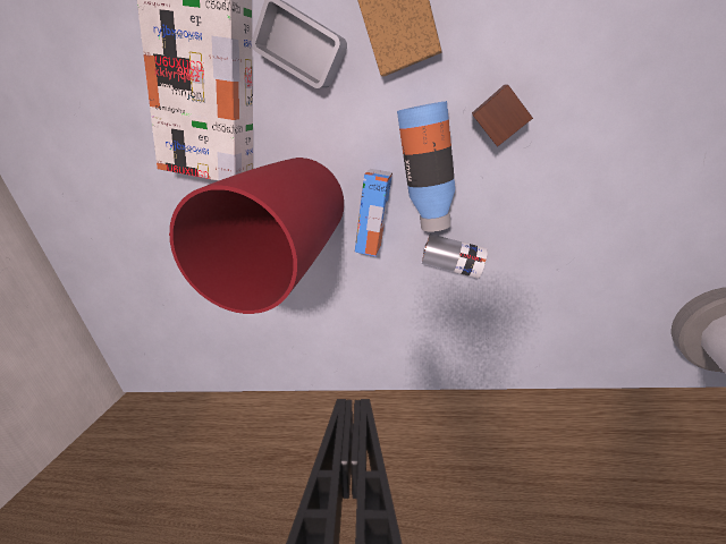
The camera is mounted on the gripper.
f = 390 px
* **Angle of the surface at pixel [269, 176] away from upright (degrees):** 2
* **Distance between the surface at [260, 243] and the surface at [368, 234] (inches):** 5
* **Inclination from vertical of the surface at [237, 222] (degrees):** 3
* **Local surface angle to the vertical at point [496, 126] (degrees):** 90
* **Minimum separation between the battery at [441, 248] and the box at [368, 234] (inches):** 2
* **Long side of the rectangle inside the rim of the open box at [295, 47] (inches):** 3
